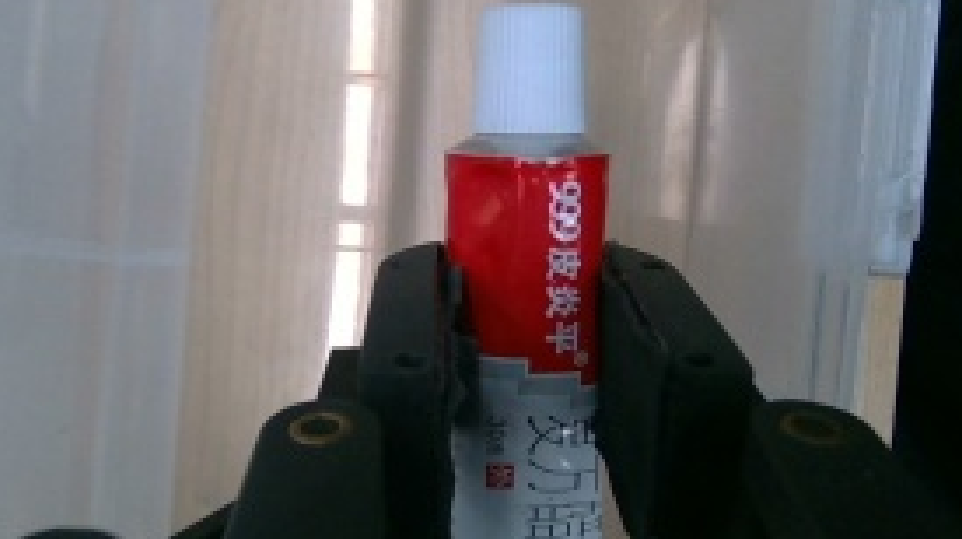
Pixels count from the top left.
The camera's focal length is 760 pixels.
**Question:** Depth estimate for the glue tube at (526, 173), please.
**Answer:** Approx. 9.4 cm.

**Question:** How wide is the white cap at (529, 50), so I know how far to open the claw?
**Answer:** Approx. 1.4 cm.

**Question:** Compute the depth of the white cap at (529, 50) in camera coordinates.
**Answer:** Approx. 9.6 cm.

